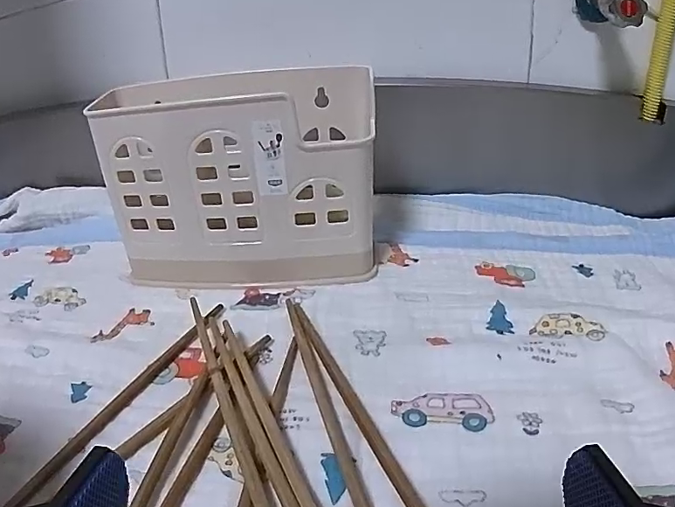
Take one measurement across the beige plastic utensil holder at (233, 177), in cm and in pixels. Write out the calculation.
Real size ≈ 15.5 cm
Edge pixels: (228, 74), (238, 285)
Size in the image = √((238 − 228)² + (285 − 74)²) = 211 px
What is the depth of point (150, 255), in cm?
38.6
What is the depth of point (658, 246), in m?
0.413
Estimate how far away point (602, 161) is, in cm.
45.1
